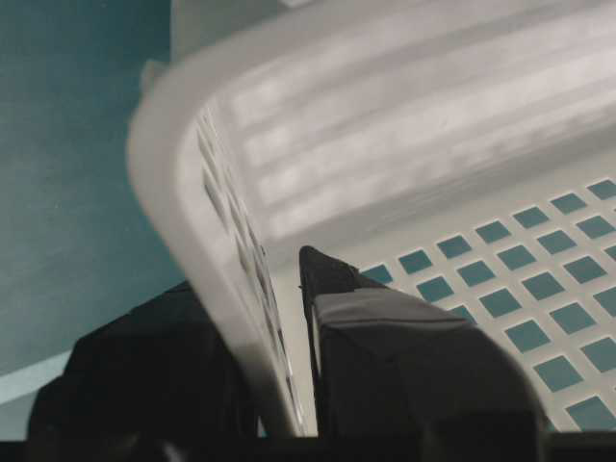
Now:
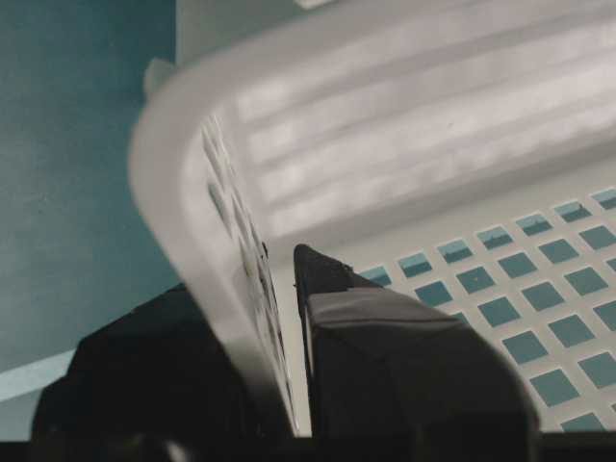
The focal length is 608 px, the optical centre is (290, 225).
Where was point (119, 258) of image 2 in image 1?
[122, 259]
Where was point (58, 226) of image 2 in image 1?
[62, 231]
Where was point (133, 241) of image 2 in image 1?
[134, 242]
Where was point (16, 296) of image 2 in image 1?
[25, 300]
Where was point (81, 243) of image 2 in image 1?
[85, 246]
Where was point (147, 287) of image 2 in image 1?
[149, 286]
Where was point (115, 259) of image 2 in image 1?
[118, 260]
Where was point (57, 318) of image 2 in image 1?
[64, 319]
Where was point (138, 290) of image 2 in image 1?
[140, 289]
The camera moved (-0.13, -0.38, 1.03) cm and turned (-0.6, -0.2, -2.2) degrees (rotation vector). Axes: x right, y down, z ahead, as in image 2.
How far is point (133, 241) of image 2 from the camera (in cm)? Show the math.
Same point in image 1: (134, 242)
Lens distortion: small
Without the rotation = (134, 242) rotated by (0.6, 0.2, 2.2) degrees = (136, 230)
Shift in y = 230 − 241 = -11 px
Pixels from centre = 230 − 225 = 5 px
Depth = (focal length × move down − pixels from centre × move ahead) ÷ shift = (608 × (-0.38) − 5 × 1.03) ÷ (-11) = (-231.04 − 5.15) ÷ (-11) = -236.19 ÷ (-11) = 21.5 cm
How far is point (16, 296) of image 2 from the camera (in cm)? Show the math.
Same point in image 1: (25, 300)
Lens distortion: small
Without the rotation = (25, 300) rotated by (0.6, 0.2, 2.2) degrees = (25, 283)
Shift in y = 283 − 296 = -13 px
Pixels from centre = 283 − 225 = 58 px
Depth = (focal length × move down − pixels from centre × move ahead) ÷ shift = (608 × (-0.38) − 58 × 1.03) ÷ (-13) = (-231.04 − 59.74) ÷ (-13) = -290.78 ÷ (-13) = 22.4 cm
